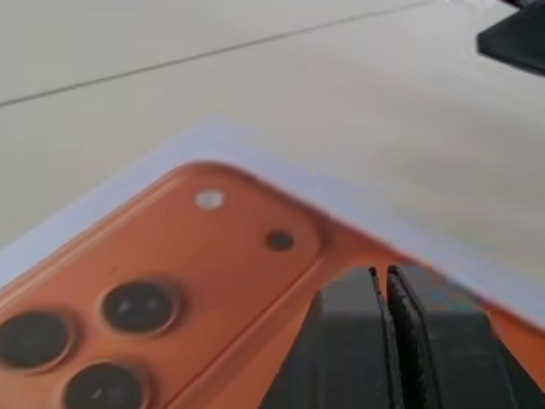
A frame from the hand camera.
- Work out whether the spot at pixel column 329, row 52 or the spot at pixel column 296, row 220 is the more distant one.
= spot at pixel column 329, row 52
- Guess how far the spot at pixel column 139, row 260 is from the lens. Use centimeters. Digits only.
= 15.1
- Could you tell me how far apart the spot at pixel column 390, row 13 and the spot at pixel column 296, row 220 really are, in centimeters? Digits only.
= 35.5
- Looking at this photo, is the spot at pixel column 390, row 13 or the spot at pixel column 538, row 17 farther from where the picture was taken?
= spot at pixel column 390, row 13
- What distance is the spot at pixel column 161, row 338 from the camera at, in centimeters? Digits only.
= 13.5
